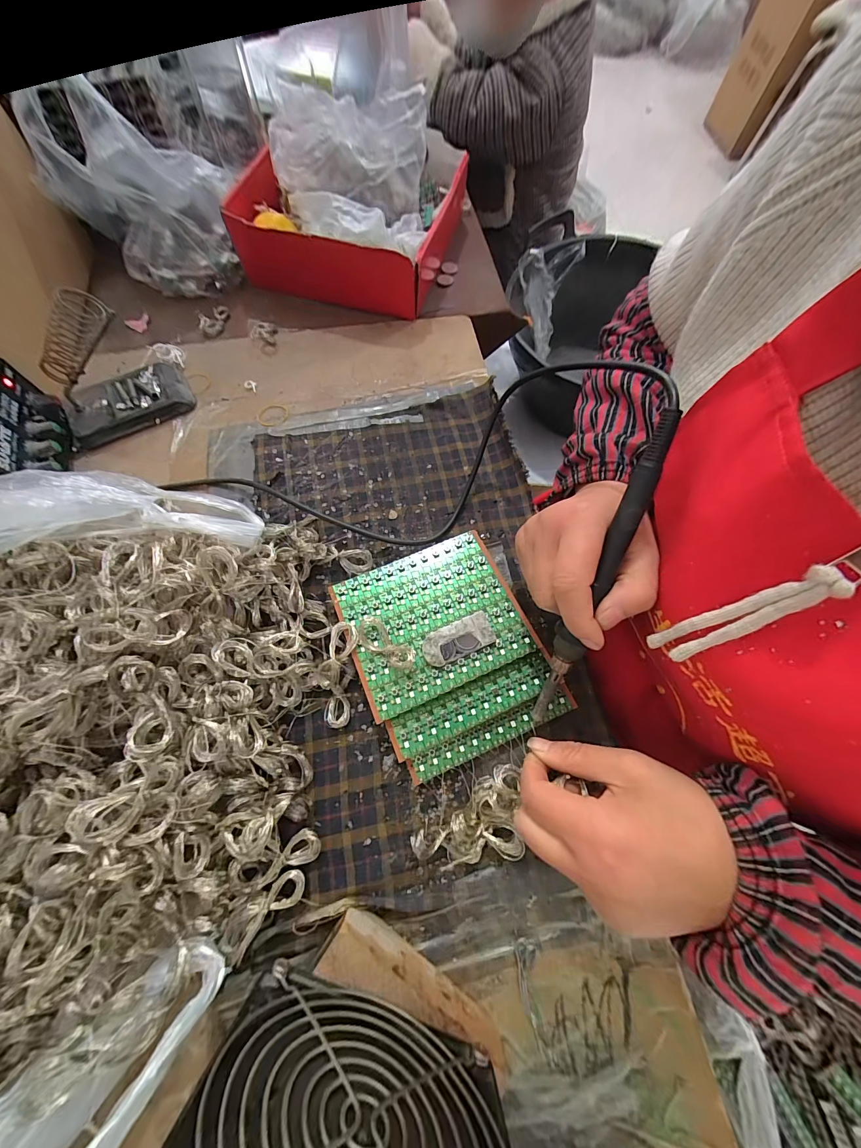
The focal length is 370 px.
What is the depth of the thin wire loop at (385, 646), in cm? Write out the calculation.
Opposite edges: (359, 622), (410, 668)
Physical span ≈ 4.9 cm
Apparent span = √((410 - 359)² + (668 - 622)²) = 69 px
Depth = focal length × physical span / apparent span = 370 × 4.9 / 69 = 26.3 cm
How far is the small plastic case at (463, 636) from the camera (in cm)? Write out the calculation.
Opposite edges: (423, 657), (491, 626)
Physical span ≈ 5.3 cm
Apparent span = √((491 - 423)² + (657 - 626)²) = 75 px
Depth = focal length × physical span / apparent span = 370 × 5.3 / 75 = 26.1 cm
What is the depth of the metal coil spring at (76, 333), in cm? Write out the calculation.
Opposite edges: (91, 294), (46, 376)
Physical span ≈ 8.0 cm
Apparent span = √((91 - 46)² + (376 - 294)²) = 94 px
Depth = focal length × physical span / apparent span = 370 × 8.0 / 94 = 31.5 cm
